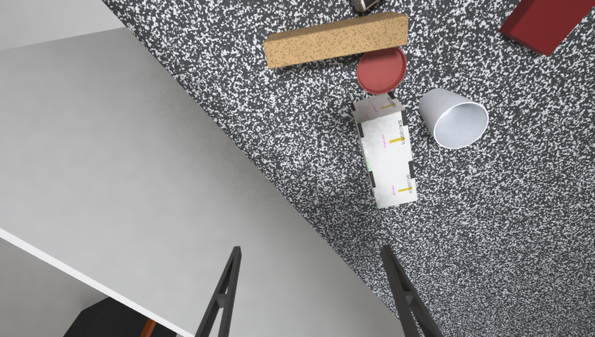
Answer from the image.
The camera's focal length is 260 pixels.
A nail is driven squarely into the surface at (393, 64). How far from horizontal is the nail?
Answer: About 90°
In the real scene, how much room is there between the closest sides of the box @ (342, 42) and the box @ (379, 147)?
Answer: About 7.8 cm
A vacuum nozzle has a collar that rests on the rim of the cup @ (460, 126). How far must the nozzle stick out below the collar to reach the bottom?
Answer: About 7.7 cm
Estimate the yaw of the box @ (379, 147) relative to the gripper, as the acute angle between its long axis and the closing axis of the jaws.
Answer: About 70°
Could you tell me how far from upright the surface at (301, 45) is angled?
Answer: About 90°
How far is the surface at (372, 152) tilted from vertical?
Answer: About 90°
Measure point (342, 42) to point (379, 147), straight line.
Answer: About 14.9 cm
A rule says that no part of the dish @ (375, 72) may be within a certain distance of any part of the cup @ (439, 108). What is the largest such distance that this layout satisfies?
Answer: About 4.7 cm
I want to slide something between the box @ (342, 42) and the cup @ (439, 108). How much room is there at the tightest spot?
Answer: About 9.8 cm
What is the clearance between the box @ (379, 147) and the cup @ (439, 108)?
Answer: About 2.9 cm
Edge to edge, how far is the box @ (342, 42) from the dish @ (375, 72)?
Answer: About 0.6 cm
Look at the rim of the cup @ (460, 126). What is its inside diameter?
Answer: About 6.4 cm
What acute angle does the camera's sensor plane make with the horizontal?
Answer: About 34°
